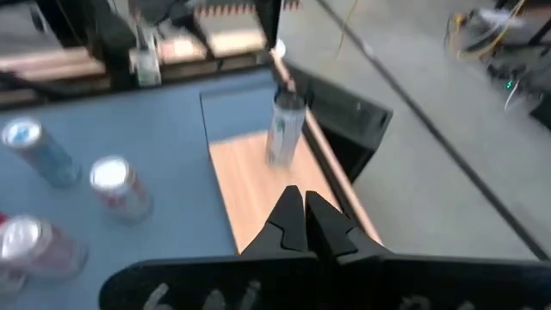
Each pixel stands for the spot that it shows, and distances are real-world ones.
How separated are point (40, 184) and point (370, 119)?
1008 mm

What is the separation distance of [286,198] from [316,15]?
278.1 cm

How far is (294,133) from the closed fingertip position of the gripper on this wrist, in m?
0.386

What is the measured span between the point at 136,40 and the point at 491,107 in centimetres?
242.4

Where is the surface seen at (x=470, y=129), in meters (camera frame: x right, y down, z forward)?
(1.332, -0.188, 1.925)

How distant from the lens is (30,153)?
0.428 metres

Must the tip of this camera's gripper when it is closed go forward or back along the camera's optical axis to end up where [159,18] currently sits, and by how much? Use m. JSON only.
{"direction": "forward", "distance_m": 0.197}

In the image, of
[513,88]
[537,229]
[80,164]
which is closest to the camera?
[80,164]

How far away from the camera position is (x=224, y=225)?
517 millimetres

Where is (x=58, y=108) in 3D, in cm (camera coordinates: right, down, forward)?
(-49.6, -10.9, 61.7)

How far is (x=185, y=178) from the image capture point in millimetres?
559

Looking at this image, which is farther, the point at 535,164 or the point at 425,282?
the point at 535,164

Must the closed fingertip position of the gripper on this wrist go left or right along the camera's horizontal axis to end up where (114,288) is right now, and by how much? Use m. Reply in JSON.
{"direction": "left", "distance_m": 0.032}

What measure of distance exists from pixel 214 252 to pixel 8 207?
14.66 inches

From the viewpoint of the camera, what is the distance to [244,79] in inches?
29.32

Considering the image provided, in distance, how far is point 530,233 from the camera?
1.494m

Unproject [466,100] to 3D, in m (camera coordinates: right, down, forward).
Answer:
(1.423, -0.428, 2.103)

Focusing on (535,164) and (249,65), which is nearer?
(249,65)

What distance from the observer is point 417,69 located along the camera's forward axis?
2.248 metres

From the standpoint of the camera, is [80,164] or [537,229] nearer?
[80,164]

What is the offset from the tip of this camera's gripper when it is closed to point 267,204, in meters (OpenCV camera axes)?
(-0.033, 0.068, 0.394)

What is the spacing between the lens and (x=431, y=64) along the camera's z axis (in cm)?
230.7

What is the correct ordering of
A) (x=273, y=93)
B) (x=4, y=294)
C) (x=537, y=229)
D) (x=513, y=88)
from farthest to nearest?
(x=513, y=88) → (x=537, y=229) → (x=273, y=93) → (x=4, y=294)

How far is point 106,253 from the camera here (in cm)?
46.3

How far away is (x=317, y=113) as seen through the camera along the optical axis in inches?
42.46

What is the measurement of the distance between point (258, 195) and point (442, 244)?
1312 millimetres

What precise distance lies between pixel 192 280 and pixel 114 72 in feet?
2.502
